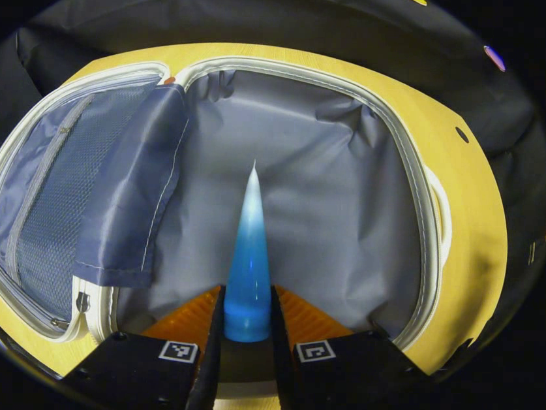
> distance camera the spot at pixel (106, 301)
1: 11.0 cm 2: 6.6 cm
2
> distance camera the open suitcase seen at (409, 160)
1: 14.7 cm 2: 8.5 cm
1
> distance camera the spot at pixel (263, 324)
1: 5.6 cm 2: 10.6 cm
2
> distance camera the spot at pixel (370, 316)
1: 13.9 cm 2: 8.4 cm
1
